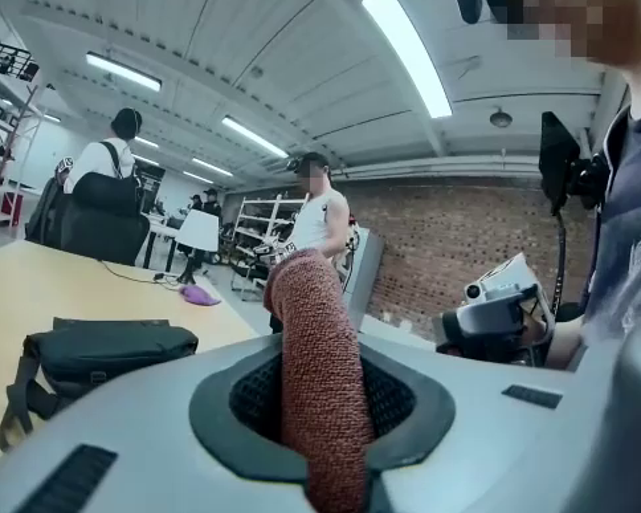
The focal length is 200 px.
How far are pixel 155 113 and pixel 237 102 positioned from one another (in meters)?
2.361

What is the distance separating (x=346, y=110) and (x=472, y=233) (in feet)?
7.389

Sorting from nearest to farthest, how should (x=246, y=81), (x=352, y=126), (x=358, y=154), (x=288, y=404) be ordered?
(x=288, y=404) < (x=246, y=81) < (x=352, y=126) < (x=358, y=154)

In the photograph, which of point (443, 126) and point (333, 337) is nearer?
point (333, 337)

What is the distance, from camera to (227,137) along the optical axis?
11.713ft

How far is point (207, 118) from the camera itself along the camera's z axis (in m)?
2.939

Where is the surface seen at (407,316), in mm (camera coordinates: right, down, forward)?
(1153, 810, 2539)

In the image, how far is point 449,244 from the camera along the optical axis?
7.629 ft

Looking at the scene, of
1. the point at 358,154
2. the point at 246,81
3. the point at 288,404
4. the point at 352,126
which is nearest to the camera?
the point at 288,404

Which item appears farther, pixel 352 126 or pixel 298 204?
pixel 298 204

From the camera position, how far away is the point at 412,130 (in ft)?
7.193

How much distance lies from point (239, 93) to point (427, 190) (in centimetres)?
297.6

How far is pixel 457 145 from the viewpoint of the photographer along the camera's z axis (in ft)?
7.021

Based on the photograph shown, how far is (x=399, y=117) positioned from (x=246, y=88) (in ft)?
6.711

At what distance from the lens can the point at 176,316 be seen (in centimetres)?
57.1

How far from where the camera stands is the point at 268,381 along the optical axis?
2.86 inches

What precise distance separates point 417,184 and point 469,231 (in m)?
1.010

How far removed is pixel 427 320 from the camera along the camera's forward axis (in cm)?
236.3

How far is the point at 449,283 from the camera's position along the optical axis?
2264 millimetres

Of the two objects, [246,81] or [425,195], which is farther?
[425,195]

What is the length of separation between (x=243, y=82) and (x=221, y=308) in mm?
2786

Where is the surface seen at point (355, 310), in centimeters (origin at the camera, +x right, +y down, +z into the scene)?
(45.9, 71.8, 259.3)

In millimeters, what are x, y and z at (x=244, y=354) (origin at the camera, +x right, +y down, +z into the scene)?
(-31, 41, 76)
